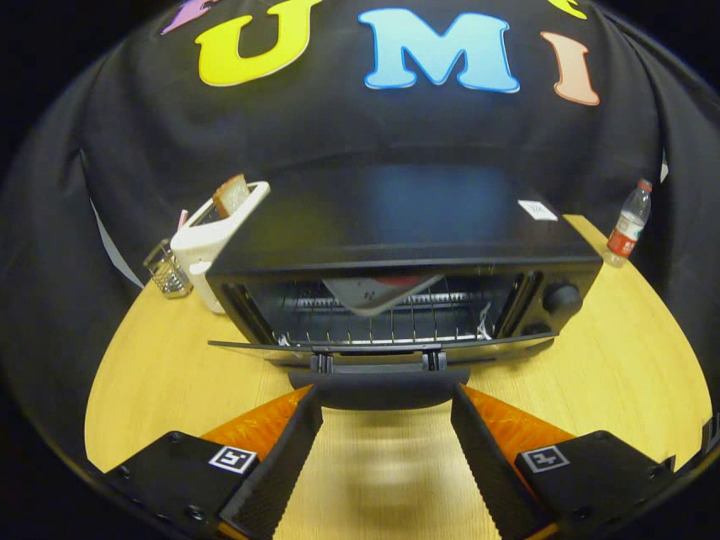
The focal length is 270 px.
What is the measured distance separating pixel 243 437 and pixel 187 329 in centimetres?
36.1

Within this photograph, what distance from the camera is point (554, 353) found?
0.845 feet

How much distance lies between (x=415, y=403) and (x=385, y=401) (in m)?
0.02

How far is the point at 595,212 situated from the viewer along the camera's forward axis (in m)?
0.62

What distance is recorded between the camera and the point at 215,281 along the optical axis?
186 millimetres

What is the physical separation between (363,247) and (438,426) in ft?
0.66

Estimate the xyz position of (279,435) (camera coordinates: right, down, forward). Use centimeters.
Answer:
(-3.6, 7.6, 8.7)

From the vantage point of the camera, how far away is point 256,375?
28.0 centimetres

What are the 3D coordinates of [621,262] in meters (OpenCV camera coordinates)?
(0.552, -0.028, 0.372)

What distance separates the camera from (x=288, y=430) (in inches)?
3.60

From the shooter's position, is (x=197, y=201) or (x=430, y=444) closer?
(x=430, y=444)

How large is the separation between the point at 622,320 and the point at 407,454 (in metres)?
0.41

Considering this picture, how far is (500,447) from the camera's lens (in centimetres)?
6.6

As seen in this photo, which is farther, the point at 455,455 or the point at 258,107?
the point at 258,107

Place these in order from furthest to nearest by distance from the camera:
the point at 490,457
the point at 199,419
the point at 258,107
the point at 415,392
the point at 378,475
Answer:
the point at 258,107 > the point at 199,419 > the point at 378,475 > the point at 415,392 > the point at 490,457

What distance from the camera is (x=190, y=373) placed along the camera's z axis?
28.3cm

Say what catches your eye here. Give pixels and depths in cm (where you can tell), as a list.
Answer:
- wooden table (604, 377): 20.5 cm
- white toaster (209, 240): 27.8 cm
- bread slice (231, 194)
- food (385, 293)
- small glass (166, 269)
- black toaster oven (402, 225): 20.4 cm

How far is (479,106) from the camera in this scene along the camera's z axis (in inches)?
18.84
